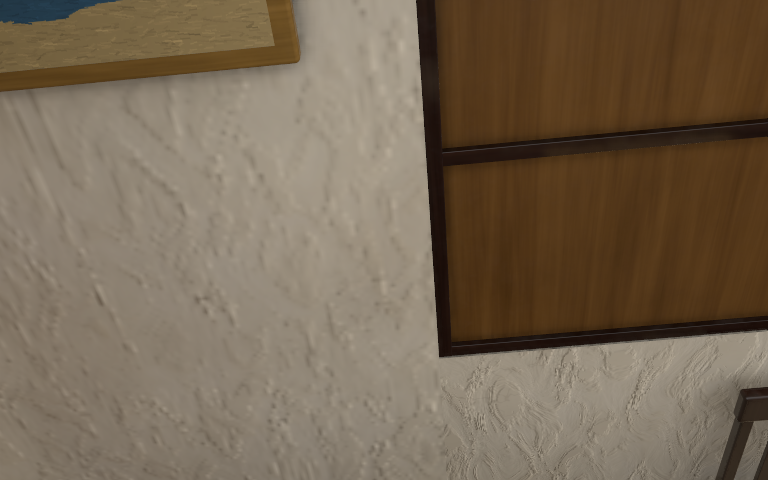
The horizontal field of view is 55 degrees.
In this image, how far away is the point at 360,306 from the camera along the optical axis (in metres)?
1.53

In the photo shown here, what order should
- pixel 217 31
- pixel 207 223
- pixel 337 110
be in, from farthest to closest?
pixel 207 223 > pixel 337 110 > pixel 217 31

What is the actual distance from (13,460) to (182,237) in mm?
869

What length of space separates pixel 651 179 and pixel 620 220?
0.338 ft

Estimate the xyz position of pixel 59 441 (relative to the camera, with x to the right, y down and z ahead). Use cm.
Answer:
(-78.7, 48.9, 177.5)

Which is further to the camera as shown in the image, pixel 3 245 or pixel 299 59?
pixel 3 245

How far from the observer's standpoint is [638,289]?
1549 mm

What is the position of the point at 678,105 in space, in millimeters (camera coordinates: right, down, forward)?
(517, -236, 1284)

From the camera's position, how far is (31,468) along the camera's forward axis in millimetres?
1837

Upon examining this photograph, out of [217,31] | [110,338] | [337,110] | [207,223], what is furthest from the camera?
[110,338]

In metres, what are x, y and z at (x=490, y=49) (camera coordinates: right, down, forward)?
(0.176, -0.315, 1.211)

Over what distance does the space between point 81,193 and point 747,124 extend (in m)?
1.20

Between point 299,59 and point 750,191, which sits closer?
point 299,59

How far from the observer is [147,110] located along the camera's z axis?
1240mm

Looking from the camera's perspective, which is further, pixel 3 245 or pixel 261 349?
pixel 261 349

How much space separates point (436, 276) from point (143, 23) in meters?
0.73

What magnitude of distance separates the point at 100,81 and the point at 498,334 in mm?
958

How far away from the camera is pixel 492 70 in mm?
1234

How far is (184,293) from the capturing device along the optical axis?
4.902 ft

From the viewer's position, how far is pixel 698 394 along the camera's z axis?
173.4 centimetres

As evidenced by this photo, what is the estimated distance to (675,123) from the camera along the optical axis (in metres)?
1.31

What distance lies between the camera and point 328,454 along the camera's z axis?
1836 millimetres

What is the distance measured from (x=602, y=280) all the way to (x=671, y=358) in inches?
11.55
